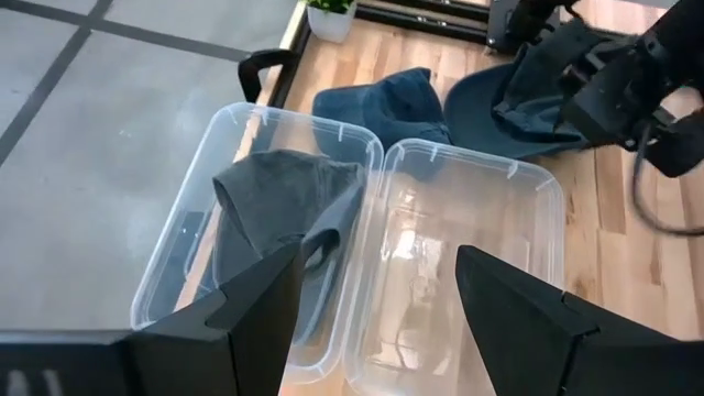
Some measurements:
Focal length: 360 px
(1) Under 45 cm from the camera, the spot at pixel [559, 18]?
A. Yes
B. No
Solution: B. No
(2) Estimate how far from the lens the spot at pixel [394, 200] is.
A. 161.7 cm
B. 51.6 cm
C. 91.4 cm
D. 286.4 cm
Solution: B. 51.6 cm
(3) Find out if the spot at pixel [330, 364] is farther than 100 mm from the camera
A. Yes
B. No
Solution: A. Yes
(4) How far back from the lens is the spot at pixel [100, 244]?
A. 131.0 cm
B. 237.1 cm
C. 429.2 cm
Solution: A. 131.0 cm
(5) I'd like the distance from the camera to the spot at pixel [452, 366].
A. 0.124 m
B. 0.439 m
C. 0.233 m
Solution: B. 0.439 m
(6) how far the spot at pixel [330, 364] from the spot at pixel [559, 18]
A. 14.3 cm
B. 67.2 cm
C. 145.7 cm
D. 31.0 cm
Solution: B. 67.2 cm
